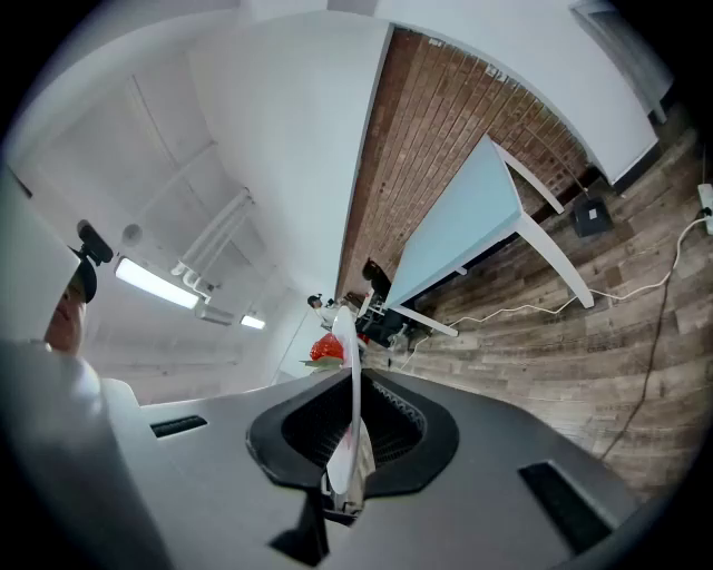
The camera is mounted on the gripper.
which farther pixel column 386, row 203 vs the plate near column 354, row 380: Pixel column 386, row 203
nearer of pixel column 406, row 312 and pixel column 232, row 340: Pixel column 406, row 312
far object pixel column 408, row 133 vs pixel column 394, row 345: Pixel column 394, row 345
distance camera to pixel column 245, row 380: 4.09 metres
3D distance between pixel column 406, row 312 and the plate near column 354, row 380: 1.37 metres
estimated depth of pixel column 211, row 344: 2.89 metres
3D distance between pixel column 211, row 344 and pixel column 245, row 380: 1.96 metres
real distance pixel column 386, row 203 to pixel column 394, row 345: 2.18 metres
